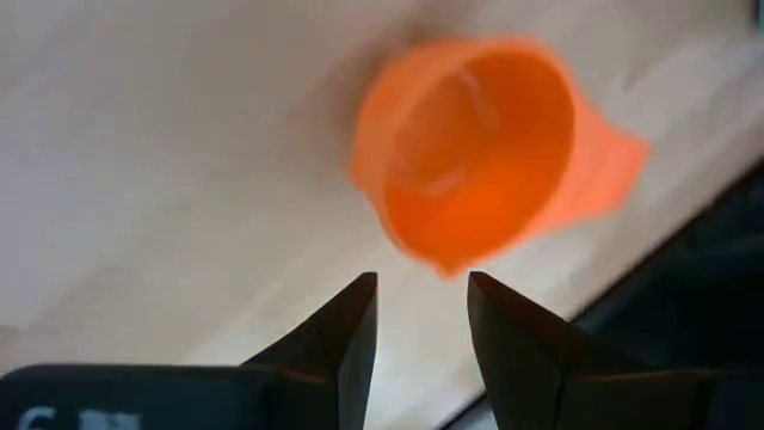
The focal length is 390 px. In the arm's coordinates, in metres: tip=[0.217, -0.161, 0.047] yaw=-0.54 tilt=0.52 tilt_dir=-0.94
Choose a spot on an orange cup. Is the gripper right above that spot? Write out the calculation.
Orange cup: pixel (479, 151)
Spot straight below the gripper: (351, 209)
Offset right in the picture ≈ 0.047 m
Offset up in the picture ≈ 0.019 m
Picture right, in the arm's axes = (cos(yaw), sin(yaw)) = (cos(-0.54), sin(-0.54)) = (0.858, -0.514)
Picture up, in the arm's axes = (-sin(yaw), cos(yaw)) = (0.514, 0.858)
Move = offset right × picture right + offset up × picture up = 0.047 × (0.858, -0.514) + 0.019 × (0.514, 0.858) = (0.050, -0.008) m
New position = tip + move = (0.217, -0.161) + (0.050, -0.008) = (0.267, -0.169) m
Length of the move = √(0.050² + (-0.008)²) = 0.051 m
Lined up (within 0.02 m)? 0.051 ≥ 0.02, so no
